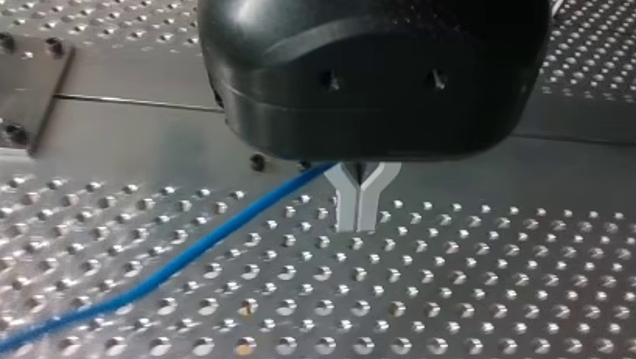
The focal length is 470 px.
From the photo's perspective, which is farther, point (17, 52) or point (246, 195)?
point (17, 52)

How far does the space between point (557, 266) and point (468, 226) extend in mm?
59

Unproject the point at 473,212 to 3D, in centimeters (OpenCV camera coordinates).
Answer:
(10.1, 2.1, 30.5)

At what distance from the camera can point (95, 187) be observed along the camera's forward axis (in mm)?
273

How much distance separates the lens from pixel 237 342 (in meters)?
0.23

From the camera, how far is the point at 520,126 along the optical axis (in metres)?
0.36

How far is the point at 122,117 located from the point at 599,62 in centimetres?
41.1

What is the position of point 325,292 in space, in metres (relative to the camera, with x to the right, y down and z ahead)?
(0.004, 0.061, 0.254)

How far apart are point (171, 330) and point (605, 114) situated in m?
0.37

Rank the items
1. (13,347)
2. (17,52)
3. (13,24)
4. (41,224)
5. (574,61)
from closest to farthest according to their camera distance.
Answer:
1. (13,347)
2. (41,224)
3. (17,52)
4. (13,24)
5. (574,61)

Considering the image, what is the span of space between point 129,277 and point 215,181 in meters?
0.07

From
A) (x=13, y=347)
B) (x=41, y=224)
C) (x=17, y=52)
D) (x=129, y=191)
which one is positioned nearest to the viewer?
(x=13, y=347)

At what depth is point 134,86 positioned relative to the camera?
32.2cm

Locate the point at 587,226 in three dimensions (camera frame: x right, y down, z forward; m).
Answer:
(0.180, 0.031, 0.316)

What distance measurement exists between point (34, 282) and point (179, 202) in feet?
0.27

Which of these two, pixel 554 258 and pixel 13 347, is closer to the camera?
pixel 13 347

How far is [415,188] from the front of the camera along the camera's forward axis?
309 mm

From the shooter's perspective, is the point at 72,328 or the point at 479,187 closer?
the point at 72,328

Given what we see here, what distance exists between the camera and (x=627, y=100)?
0.41 m

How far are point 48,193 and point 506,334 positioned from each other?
0.26 m

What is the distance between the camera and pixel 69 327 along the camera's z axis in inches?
8.74

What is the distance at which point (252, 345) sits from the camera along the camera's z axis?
9.06 inches

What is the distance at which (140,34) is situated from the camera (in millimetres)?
357
